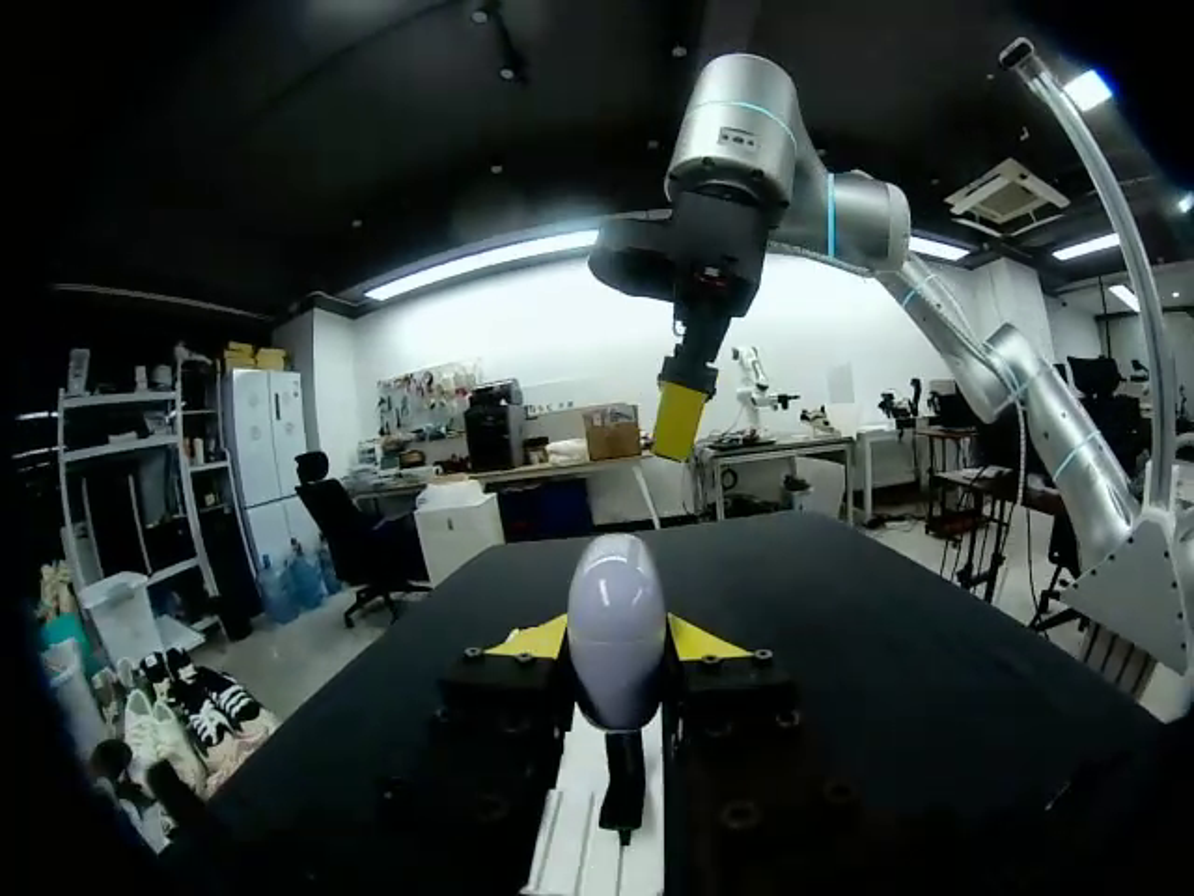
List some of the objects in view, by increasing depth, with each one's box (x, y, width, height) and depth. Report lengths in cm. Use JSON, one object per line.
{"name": "blue water jug", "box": [287, 539, 38, 71], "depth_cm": 208.3}
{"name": "black office chair", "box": [295, 452, 134, 175], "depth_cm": 209.5}
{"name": "white cabinet", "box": [414, 495, 90, 91], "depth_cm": 214.6}
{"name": "white workbench", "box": [703, 435, 151, 88], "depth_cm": 222.9}
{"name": "blue water jug", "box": [317, 538, 26, 57], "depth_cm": 235.8}
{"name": "cardboard box", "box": [582, 403, 60, 58], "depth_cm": 255.6}

